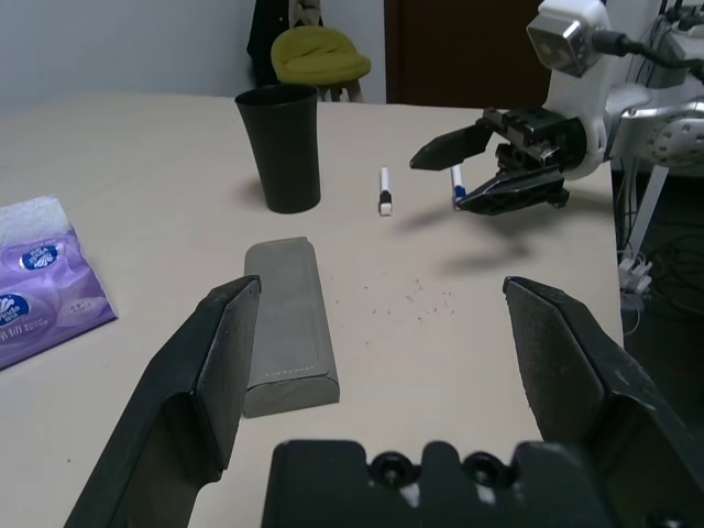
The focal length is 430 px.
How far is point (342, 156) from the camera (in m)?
0.588
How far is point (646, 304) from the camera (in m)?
1.397
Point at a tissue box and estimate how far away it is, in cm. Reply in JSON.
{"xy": [52, 296], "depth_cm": 29.8}
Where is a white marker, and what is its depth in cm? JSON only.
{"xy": [385, 195], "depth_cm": 46.0}
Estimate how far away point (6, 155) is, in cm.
70.8
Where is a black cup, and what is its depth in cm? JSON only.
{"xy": [279, 114], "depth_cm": 39.0}
